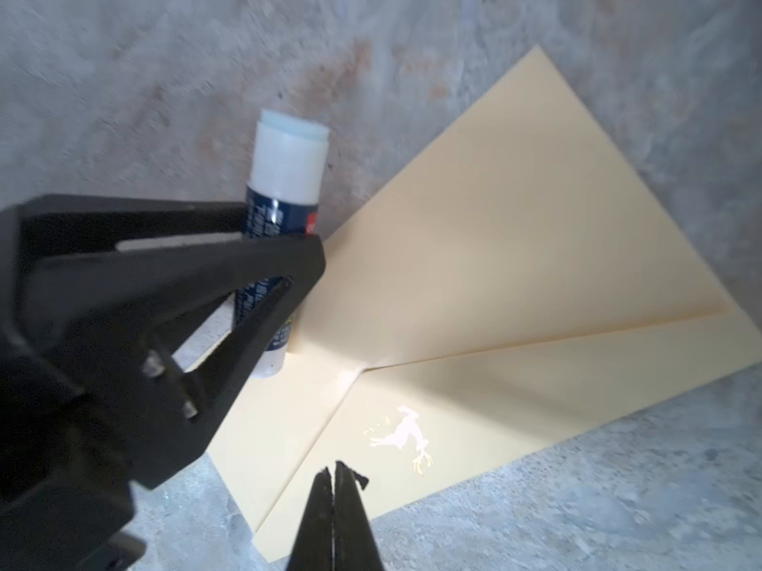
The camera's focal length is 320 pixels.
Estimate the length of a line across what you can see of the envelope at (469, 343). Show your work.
Physical size ≈ 22.0 cm
Opposite edges: (245, 517), (655, 200)
Size in pixels = √((655 - 245)² + (517 - 200)²) = 518 px
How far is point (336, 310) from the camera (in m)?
0.14
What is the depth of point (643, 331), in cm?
10.4
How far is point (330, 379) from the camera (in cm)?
14.9
